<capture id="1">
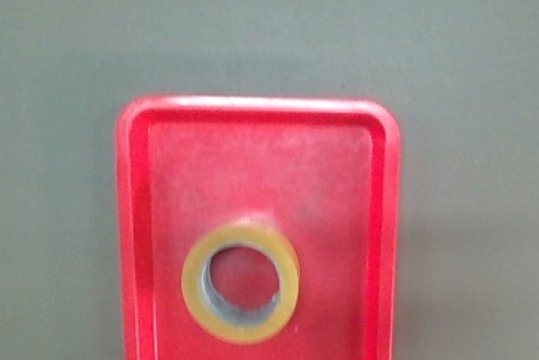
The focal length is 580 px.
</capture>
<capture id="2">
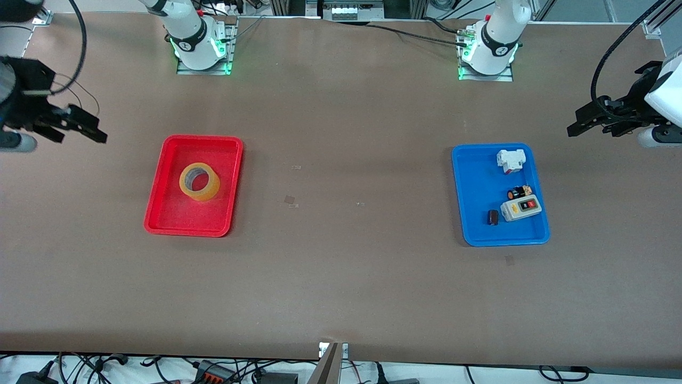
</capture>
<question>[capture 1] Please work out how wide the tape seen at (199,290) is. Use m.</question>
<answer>0.110m</answer>
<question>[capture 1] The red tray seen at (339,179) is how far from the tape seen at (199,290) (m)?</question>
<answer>0.172m</answer>
